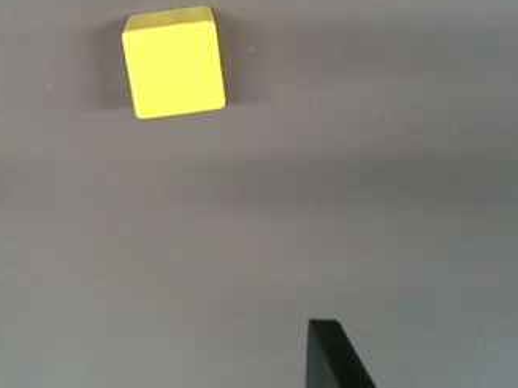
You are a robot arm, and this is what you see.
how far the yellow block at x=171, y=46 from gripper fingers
7.2 inches
